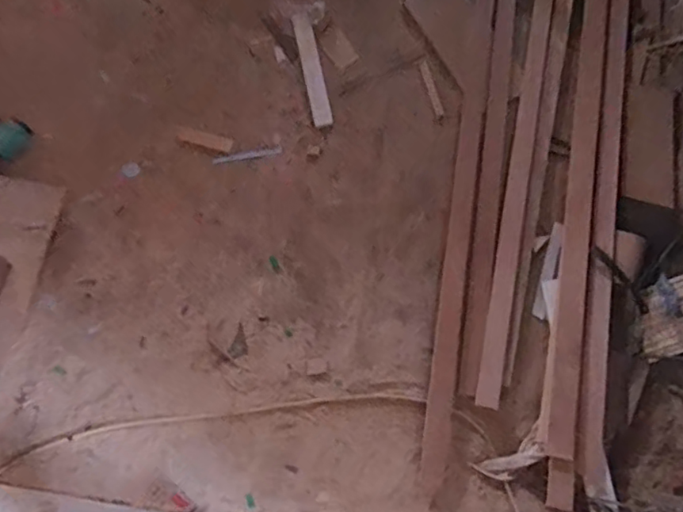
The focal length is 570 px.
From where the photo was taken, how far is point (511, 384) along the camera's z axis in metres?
1.302

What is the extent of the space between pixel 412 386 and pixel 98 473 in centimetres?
71.5

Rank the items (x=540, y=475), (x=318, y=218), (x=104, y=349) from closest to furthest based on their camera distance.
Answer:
(x=540, y=475), (x=104, y=349), (x=318, y=218)

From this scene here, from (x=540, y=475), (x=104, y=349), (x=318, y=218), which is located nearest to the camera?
(x=540, y=475)

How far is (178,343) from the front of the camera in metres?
1.379

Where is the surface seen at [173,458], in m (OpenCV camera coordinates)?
(-0.366, 0.442, 1.249)

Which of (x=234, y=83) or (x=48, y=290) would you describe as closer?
(x=48, y=290)

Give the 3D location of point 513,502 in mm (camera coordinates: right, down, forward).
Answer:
(359, 515, 1198)

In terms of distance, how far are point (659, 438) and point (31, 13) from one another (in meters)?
2.052

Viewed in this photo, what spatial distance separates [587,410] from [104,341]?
111.3cm

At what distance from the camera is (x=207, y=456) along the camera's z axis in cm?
124.8

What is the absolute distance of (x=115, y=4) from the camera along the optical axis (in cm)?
174.7

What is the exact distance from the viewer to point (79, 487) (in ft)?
4.033

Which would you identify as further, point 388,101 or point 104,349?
point 388,101

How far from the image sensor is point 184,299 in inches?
56.10

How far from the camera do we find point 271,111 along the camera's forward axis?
5.285 feet

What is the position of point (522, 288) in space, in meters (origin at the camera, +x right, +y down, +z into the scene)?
(0.444, 0.079, 1.401)

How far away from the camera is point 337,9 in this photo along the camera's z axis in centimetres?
166.5

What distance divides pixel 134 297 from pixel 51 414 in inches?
12.47

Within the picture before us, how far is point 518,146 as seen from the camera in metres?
1.534

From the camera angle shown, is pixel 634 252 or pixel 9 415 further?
pixel 634 252

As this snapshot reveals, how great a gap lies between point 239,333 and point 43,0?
121.9cm

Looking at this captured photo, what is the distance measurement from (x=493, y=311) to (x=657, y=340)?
0.379 meters
